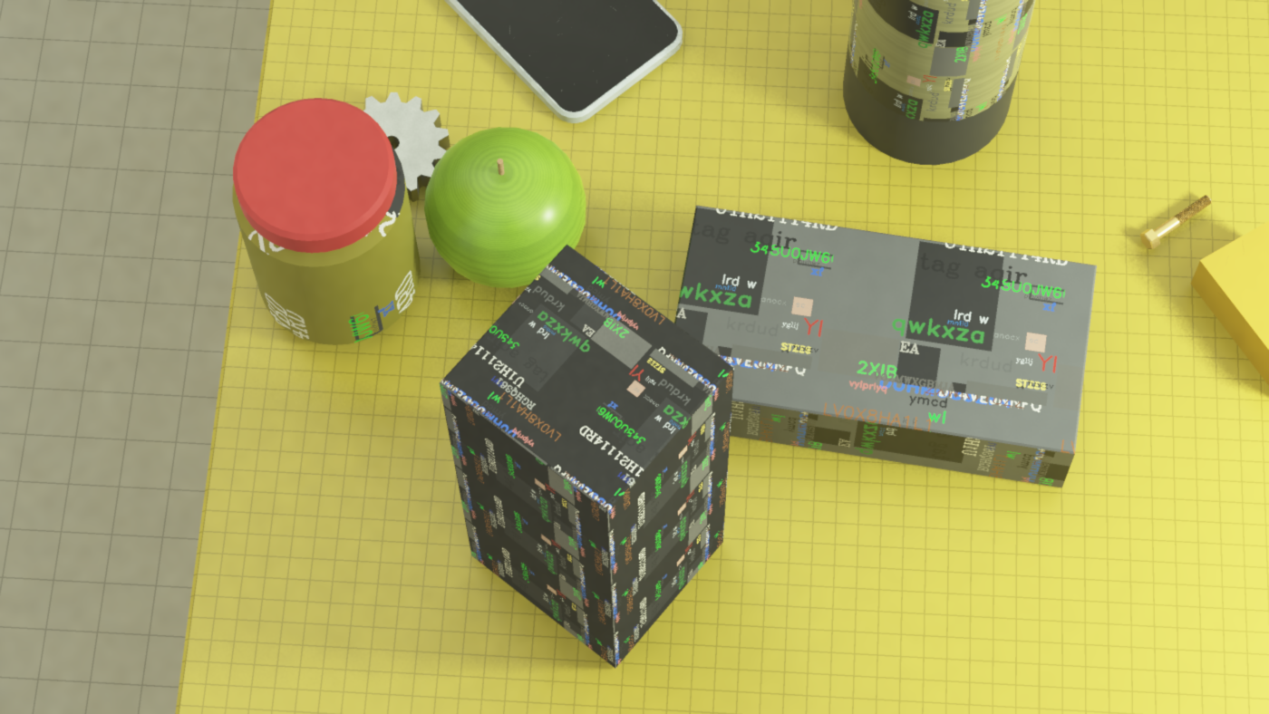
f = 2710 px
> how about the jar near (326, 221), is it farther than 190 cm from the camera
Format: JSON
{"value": false}
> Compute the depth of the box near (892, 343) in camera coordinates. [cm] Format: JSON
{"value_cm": 113.2}
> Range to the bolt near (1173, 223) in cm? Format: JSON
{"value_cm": 119.2}
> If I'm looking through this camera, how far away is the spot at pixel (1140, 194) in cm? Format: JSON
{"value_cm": 120.4}
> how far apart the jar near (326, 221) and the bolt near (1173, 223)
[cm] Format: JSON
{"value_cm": 37.5}
